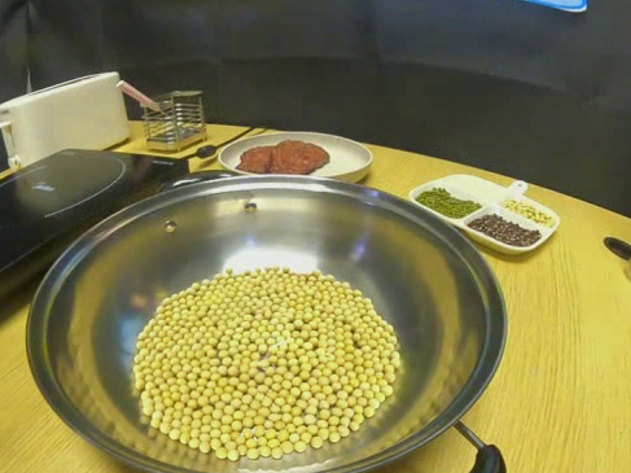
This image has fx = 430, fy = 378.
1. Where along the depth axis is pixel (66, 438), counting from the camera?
Approximately 19.2cm
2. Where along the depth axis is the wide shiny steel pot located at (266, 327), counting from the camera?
Approximately 27.2cm
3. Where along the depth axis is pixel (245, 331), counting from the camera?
Approximately 26.9cm
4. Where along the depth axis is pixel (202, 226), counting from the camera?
Approximately 32.9cm
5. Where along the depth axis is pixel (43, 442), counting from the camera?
Approximately 18.6cm
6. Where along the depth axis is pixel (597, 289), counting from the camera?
Approximately 36.0cm
